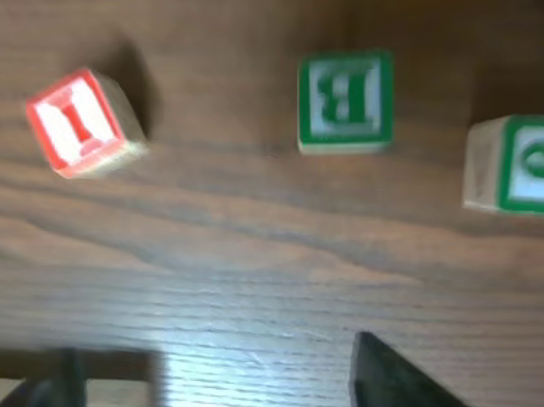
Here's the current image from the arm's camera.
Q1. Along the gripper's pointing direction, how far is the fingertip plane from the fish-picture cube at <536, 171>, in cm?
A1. 6.8 centimetres

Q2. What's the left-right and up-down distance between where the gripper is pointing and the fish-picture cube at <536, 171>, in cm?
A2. 10.4 centimetres right; 2.2 centimetres up

